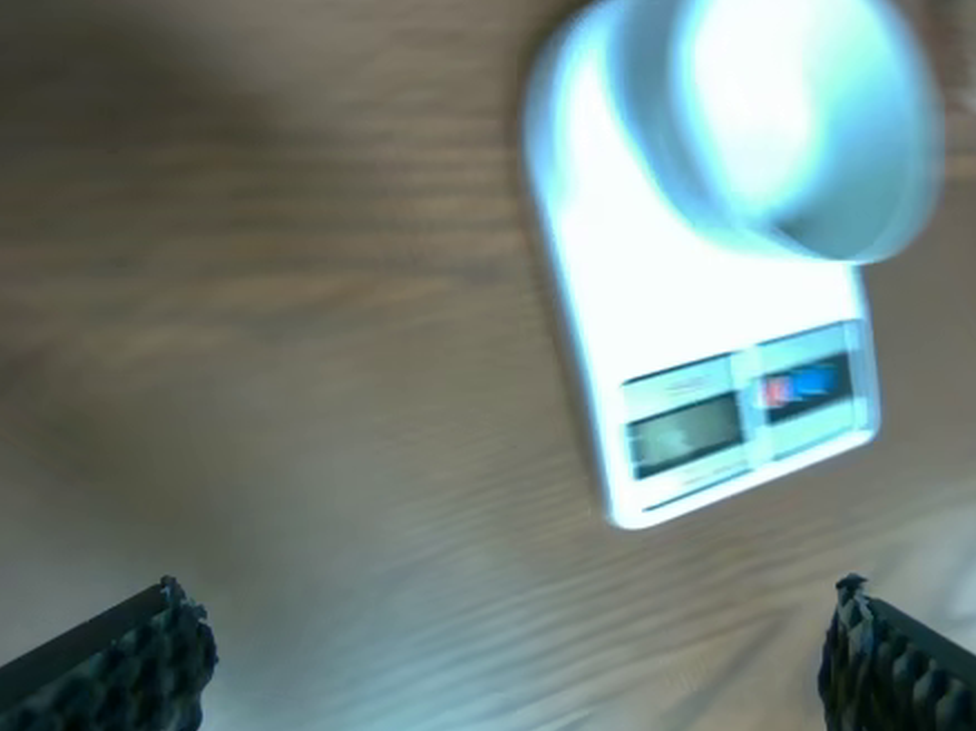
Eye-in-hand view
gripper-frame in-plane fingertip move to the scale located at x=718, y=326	85 millimetres right, 45 millimetres down
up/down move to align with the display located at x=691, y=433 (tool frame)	84 millimetres down
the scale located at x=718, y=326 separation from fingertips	241 millimetres
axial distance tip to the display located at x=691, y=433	196 millimetres
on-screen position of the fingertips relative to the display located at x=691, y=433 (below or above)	below
